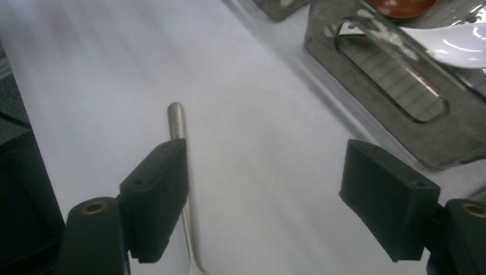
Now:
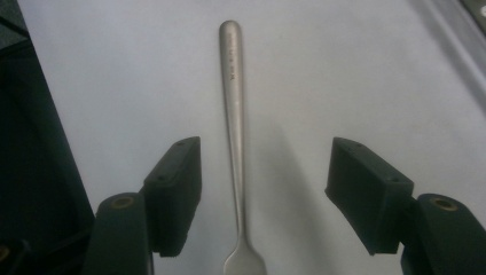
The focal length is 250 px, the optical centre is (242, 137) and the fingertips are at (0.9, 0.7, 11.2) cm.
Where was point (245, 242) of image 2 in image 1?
[197, 264]
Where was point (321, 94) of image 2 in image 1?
[245, 143]
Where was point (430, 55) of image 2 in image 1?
[316, 107]
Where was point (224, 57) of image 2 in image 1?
[171, 128]
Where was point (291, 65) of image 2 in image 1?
[221, 127]
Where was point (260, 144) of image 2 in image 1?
[203, 187]
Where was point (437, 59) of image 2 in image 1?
[321, 108]
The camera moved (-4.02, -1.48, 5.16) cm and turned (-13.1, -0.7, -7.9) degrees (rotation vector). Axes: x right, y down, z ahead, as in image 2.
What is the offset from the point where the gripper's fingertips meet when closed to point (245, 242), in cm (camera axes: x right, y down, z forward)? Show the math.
Match in image 1: (197, 264)
Lens distortion: small
Corrected for the turn = (197, 264) rotated by (13.1, 0.7, 7.9) degrees = (192, 192)
Disparity in x = 192 − 245 = -53 px
Pixels from centre = 192 − 242 = -50 px
Depth = (focal length × move right − pixels from centre × move ahead) / disparity = (250 × (-4.02) − (-50) × 5.16) / (-53) = (-1005 − (-258)) / (-53) = -747 / (-53) = 14.1 cm
Right of the camera = (x − centre x) × depth / focal length = (245 − 242) × 14.1 / 250 = 0.2 cm
Down from the camera = (y − centre y) × depth / focal length = (242 − 137) × 14.1 / 250 = 5.9 cm
From the fingertips = (right, down, depth) − fingertips = (0.2, 5.9, 14.1) − (0.9, 0.7, 11.2) = (-0.7, 5.2, 2.9) cm
Between the fingers? no
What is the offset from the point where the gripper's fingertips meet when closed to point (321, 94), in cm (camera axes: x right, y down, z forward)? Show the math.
Match in image 1: (245, 143)
Lens distortion: small
Corrected for the turn = (245, 143) rotated by (13.1, 0.7, 7.9) degrees = (251, 86)
Disparity in x = 251 − 321 = -70 px
Pixels from centre = 251 − 242 = 9 px
Depth = (focal length × move right − pixels from centre × move ahead) / disparity = (250 × (-4.02) − 9 × 5.16) / (-70) = (-1005 − 46.44) / (-70) = -1051.44 / (-70) = 15.0 cm
Right of the camera = (x − centre x) × depth / focal length = (321 − 242) × 15.0 / 250 = 4.7 cm
Down from the camera = (y − centre y) × depth / focal length = (94 − 137) × 15.0 / 250 = -2.6 cm
From the fingertips = (right, down, depth) − fingertips = (4.7, -2.6, 15.0) − (0.9, 0.7, 11.2) = (3.8, -3.3, 3.8) cm
Between the fingers? no
